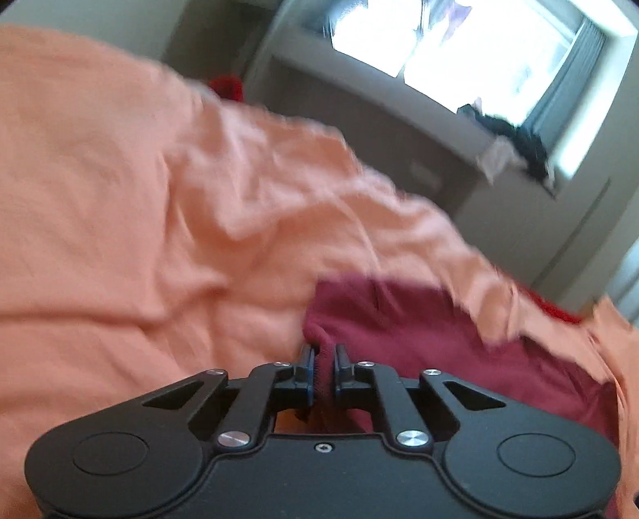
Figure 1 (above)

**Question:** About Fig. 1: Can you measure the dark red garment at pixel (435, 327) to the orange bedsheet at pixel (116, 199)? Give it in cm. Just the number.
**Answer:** 29.1

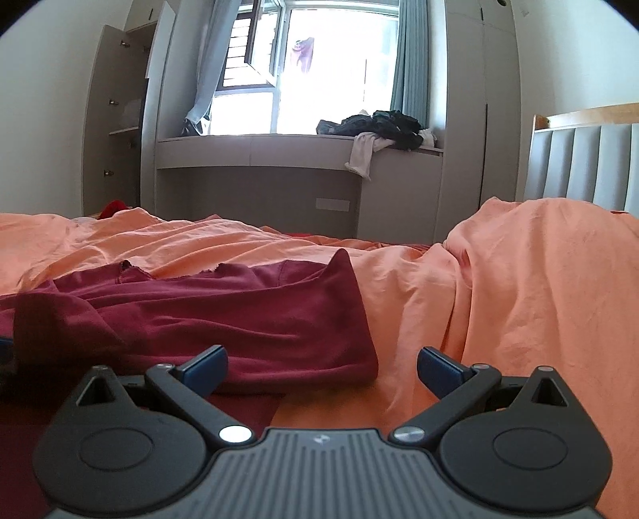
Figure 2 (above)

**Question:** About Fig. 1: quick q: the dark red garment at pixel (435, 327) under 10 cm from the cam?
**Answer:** no

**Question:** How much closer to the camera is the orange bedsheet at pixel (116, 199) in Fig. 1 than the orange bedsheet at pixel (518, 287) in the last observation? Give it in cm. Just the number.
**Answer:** 12.8

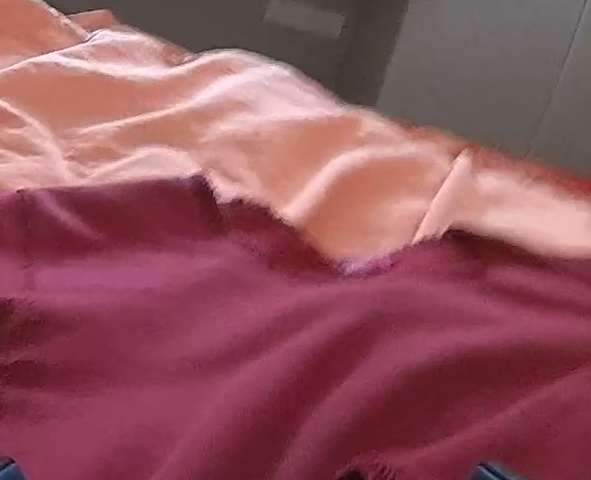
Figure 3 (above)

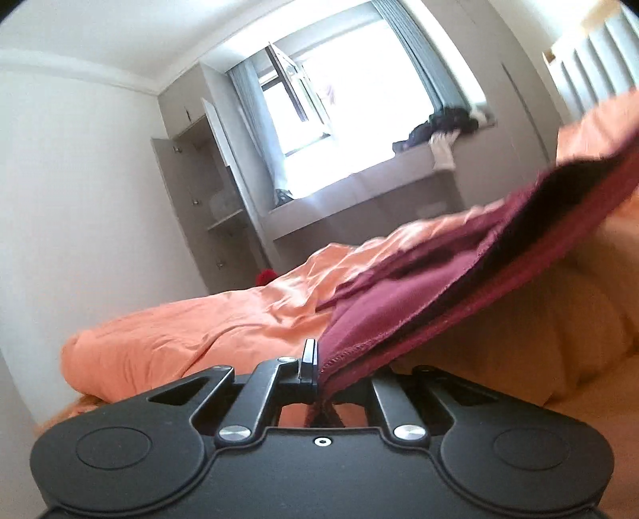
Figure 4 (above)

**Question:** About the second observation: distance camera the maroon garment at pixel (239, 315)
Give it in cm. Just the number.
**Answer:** 25.3

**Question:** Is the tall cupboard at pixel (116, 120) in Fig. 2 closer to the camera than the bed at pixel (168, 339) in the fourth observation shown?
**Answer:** no

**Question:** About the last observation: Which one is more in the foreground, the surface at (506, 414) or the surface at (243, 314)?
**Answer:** surface at (506, 414)

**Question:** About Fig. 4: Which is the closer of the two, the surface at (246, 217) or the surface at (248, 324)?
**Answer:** surface at (248, 324)

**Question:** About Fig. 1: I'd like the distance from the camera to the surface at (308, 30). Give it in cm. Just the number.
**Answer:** 151.0

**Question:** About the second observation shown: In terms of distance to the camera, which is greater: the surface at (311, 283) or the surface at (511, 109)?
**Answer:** surface at (511, 109)

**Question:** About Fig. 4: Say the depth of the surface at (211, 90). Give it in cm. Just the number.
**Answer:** 201.4

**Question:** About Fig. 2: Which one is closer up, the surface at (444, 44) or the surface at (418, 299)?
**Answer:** surface at (418, 299)

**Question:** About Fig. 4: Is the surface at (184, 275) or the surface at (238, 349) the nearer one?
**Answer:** surface at (238, 349)

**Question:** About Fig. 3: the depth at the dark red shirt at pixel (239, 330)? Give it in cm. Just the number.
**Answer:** 28.2

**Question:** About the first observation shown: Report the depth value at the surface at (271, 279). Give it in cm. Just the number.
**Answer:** 25.1

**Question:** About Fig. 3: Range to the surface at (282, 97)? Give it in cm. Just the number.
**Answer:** 66.4

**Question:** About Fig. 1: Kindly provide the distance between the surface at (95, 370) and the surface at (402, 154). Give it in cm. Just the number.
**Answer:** 215.3

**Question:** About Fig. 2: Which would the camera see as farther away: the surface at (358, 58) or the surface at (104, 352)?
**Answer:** surface at (358, 58)

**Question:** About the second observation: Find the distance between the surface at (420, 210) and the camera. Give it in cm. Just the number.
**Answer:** 166.0

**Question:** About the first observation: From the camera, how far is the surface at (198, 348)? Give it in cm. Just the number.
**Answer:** 17.1

